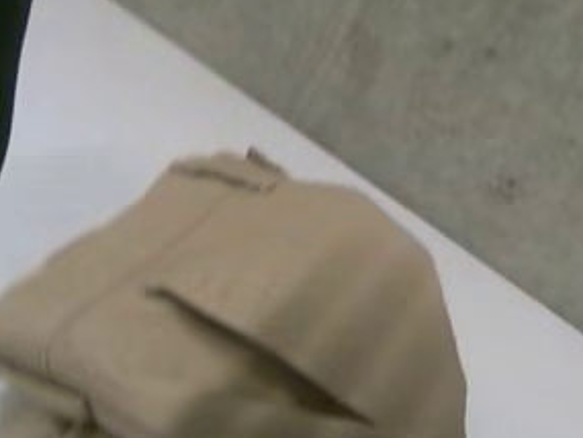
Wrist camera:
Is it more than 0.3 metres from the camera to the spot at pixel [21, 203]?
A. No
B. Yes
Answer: B.
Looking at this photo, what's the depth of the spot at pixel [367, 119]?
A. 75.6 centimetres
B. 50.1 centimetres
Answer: A.
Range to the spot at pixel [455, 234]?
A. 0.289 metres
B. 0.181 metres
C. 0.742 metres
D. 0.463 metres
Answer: C.
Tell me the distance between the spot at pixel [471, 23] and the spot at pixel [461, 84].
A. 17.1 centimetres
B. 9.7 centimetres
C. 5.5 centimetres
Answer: C.
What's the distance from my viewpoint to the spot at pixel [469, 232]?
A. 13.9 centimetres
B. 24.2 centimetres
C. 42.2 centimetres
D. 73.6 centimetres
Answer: D.
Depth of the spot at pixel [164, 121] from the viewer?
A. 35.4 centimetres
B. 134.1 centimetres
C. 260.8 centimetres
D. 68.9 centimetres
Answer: D.
